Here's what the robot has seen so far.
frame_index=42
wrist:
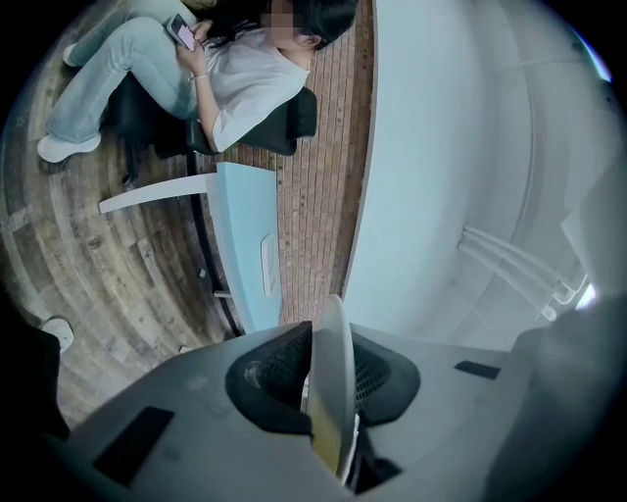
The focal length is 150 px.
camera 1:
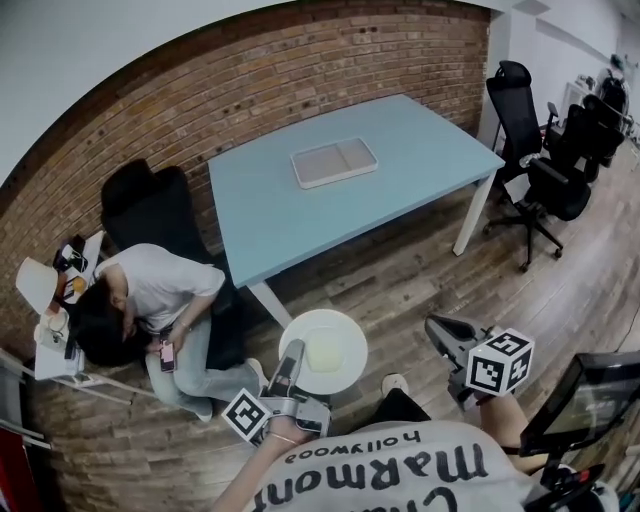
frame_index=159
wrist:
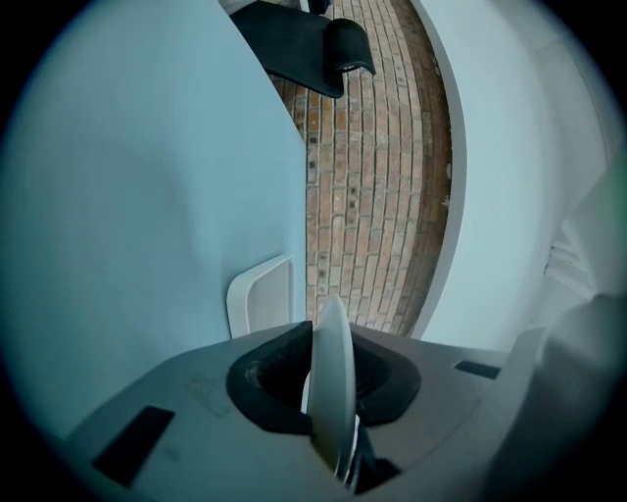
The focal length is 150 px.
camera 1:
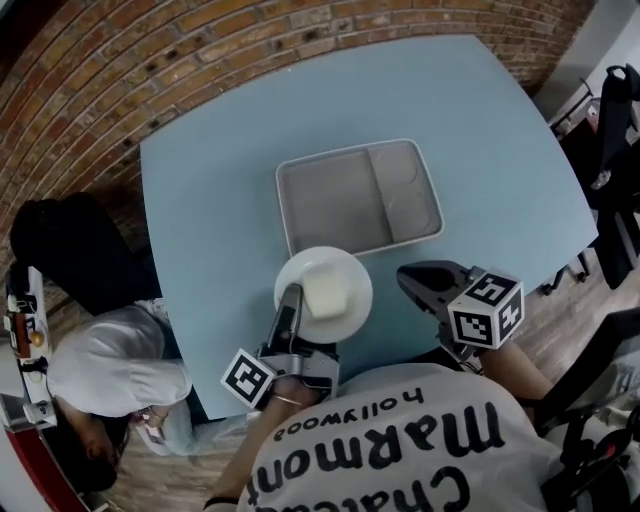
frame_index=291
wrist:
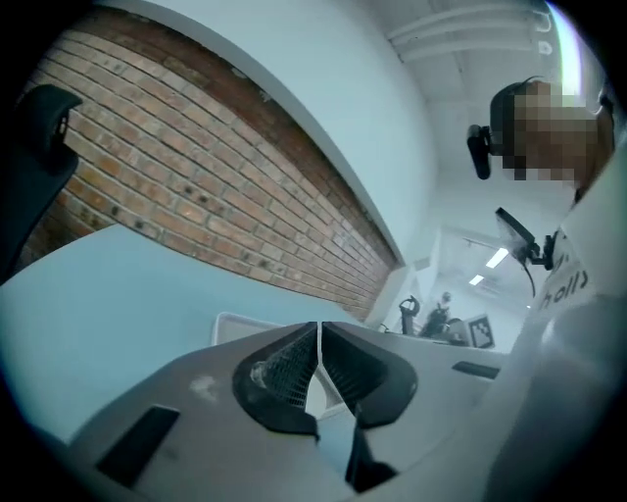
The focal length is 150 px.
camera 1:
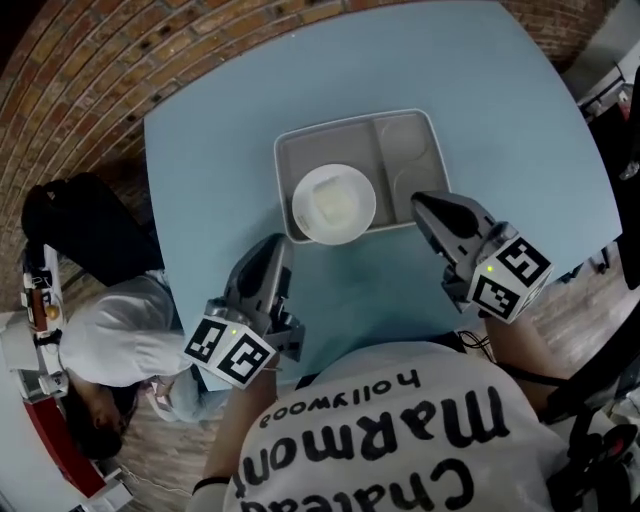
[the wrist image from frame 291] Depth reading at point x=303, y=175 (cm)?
65.1
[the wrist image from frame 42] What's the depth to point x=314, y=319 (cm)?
185.9
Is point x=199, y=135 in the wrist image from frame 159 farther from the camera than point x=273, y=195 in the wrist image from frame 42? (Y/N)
N.
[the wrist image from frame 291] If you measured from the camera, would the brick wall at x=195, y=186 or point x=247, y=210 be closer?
brick wall at x=195, y=186
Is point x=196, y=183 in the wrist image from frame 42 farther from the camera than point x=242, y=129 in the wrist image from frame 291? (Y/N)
N.
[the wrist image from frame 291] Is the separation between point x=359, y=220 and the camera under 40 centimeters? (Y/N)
N.
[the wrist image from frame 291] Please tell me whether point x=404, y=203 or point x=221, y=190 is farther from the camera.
point x=404, y=203
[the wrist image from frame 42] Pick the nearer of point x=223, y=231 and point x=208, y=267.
point x=223, y=231
